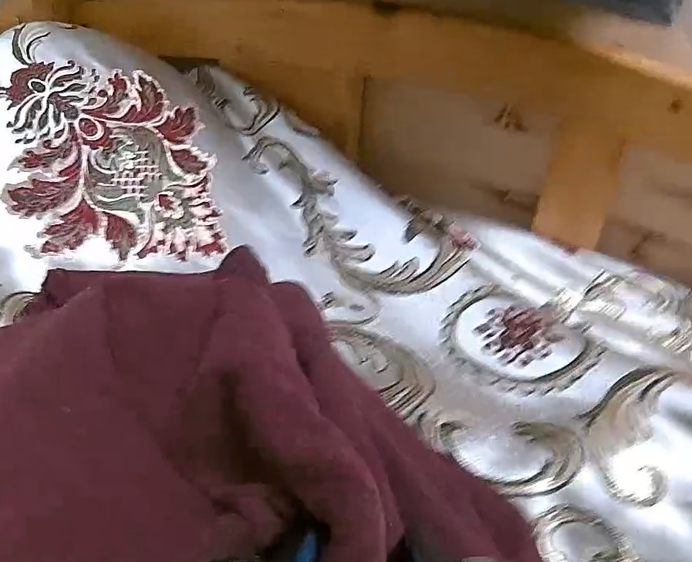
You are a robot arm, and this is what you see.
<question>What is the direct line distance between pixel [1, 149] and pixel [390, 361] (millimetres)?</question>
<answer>283 millimetres</answer>
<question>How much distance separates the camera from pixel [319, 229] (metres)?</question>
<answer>0.381 metres</answer>
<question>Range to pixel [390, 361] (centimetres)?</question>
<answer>30.6 centimetres</answer>
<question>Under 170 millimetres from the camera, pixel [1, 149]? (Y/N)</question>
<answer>N</answer>
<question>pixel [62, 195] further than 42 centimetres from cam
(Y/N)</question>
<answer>N</answer>
